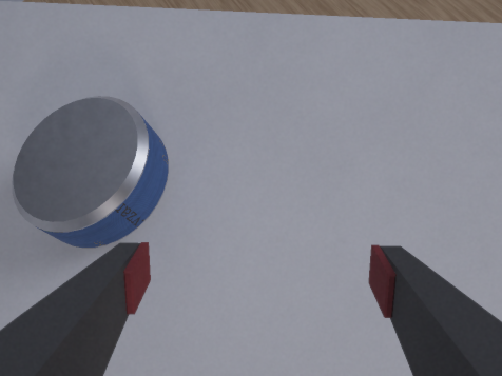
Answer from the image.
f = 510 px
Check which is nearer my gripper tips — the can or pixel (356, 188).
Pixel (356, 188)
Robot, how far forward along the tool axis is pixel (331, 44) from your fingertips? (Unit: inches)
Approximately 7 inches
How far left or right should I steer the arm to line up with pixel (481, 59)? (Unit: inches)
5 inches right
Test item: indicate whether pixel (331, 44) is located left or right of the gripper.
Right
